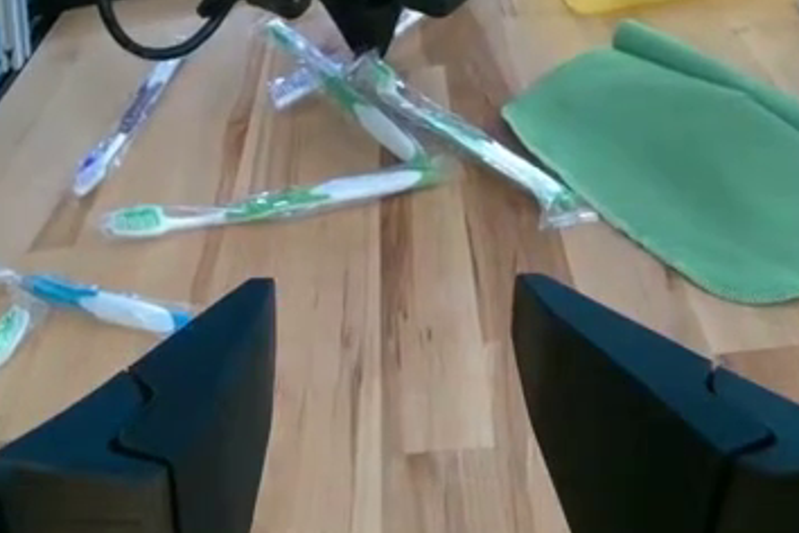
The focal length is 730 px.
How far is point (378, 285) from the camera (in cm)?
34.8
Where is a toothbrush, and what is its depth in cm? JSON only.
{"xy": [150, 220], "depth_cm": 42.2}
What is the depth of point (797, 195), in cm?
32.3
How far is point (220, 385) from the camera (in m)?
0.072
